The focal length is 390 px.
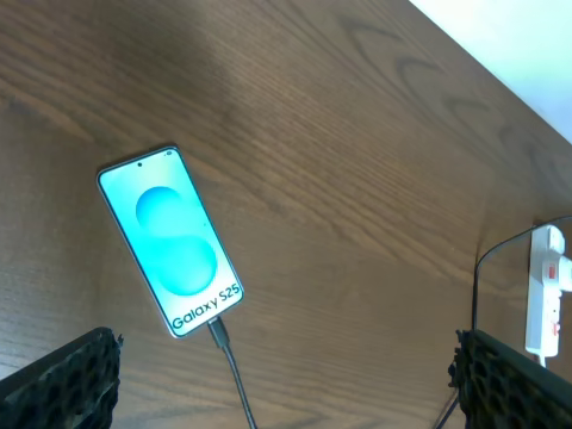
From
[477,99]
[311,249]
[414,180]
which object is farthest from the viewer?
[477,99]

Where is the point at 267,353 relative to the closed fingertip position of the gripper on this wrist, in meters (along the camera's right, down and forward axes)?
(-0.016, 0.096, 0.266)

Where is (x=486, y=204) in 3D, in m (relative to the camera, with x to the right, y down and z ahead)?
(0.302, -0.015, 0.581)

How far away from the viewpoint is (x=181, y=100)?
1.118ft

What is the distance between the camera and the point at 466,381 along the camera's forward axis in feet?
0.293

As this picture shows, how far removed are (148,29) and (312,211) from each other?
0.227 m

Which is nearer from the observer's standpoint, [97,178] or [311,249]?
[97,178]

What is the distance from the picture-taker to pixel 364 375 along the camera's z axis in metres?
0.421

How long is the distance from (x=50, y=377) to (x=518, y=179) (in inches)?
28.17

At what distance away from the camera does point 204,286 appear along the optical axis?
1.066 feet

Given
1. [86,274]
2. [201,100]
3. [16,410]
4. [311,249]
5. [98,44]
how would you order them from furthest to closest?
[311,249]
[201,100]
[98,44]
[86,274]
[16,410]

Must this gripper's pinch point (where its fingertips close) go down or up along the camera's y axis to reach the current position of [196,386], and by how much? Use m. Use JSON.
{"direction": "down", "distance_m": 0.111}

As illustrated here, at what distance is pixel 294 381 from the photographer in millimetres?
375

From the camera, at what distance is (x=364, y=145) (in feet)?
1.489

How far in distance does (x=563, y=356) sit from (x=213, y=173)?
2.252 feet

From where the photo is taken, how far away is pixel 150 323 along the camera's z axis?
1.015 ft

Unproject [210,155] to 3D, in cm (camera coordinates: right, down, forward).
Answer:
(-6.8, -5.3, 35.0)

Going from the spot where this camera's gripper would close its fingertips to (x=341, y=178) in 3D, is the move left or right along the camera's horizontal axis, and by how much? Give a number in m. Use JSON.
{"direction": "right", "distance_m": 0.062}

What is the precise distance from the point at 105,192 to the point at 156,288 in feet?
0.277

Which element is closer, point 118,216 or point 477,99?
point 118,216

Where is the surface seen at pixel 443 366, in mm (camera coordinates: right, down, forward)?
(202, 195, 494)

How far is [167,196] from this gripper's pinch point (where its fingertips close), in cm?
24.5

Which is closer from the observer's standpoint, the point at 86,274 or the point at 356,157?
the point at 86,274

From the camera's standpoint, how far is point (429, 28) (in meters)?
0.544

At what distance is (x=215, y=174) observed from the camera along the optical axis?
1.150ft

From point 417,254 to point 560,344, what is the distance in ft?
1.301

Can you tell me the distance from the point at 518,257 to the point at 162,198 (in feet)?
1.853
